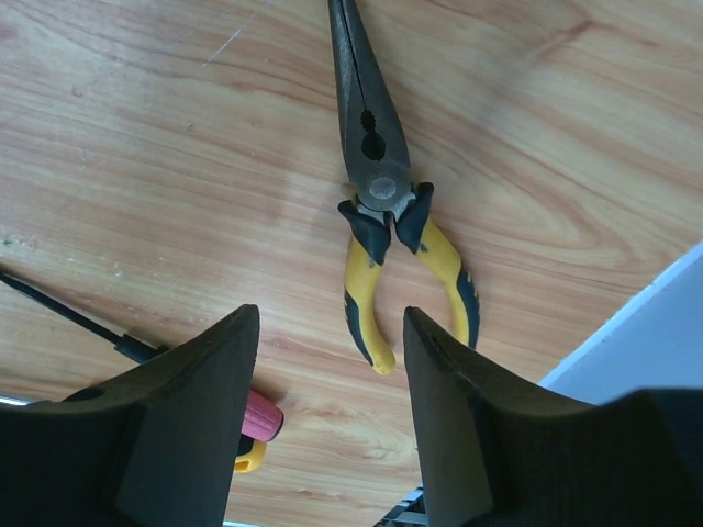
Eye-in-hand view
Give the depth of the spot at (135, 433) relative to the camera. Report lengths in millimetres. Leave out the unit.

65

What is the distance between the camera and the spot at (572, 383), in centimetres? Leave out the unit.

26.3

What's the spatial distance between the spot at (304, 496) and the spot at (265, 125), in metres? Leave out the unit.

0.308

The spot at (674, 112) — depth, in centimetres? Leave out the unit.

14.0

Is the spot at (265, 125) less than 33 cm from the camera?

Yes.

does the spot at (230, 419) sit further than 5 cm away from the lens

Yes.

